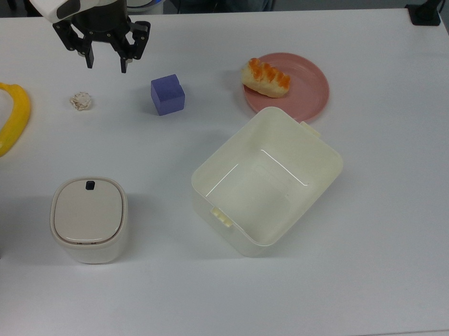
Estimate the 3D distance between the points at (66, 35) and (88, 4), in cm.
12.8
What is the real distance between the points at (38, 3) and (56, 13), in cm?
2.2
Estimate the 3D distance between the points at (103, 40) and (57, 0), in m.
0.148
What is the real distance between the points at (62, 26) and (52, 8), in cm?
12.6
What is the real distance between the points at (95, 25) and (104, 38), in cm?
6.2
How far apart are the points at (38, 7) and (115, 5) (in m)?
0.100
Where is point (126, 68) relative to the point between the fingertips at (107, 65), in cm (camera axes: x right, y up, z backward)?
3.2, -0.8, 0.9
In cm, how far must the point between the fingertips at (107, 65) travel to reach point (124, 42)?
7.2
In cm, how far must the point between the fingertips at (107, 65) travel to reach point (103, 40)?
7.5
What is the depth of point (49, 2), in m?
0.490
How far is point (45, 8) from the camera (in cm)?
49.1
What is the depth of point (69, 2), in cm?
49.9
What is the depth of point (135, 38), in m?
0.618
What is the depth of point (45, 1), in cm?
49.1
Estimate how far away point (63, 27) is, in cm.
61.9
